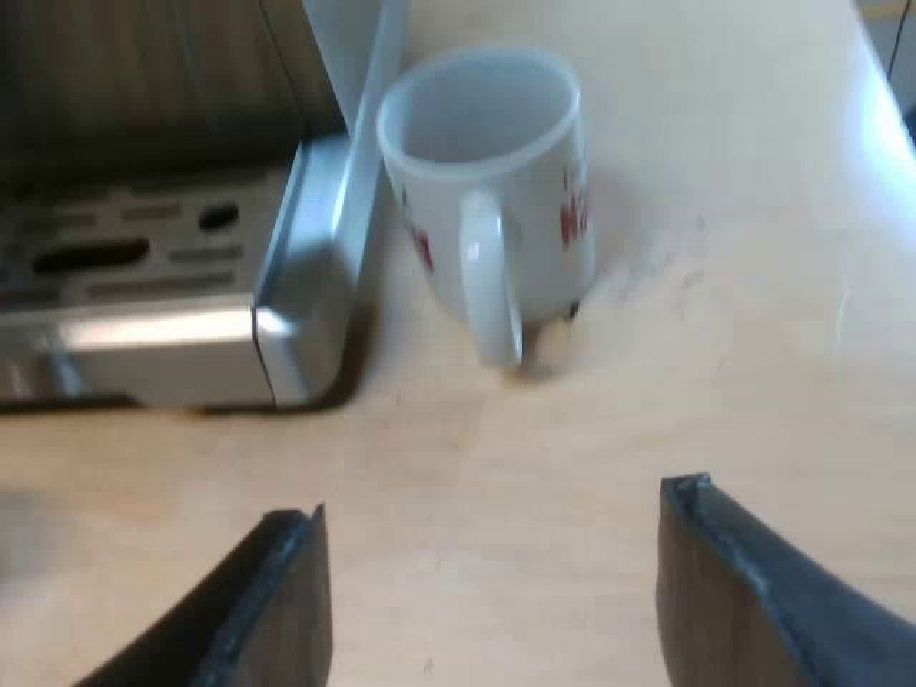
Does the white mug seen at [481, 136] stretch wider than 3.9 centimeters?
yes
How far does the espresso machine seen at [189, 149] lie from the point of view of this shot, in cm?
42.7
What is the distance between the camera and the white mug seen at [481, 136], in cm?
39.1
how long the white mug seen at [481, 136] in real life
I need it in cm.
13.8
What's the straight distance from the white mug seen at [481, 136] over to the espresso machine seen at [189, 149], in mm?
145
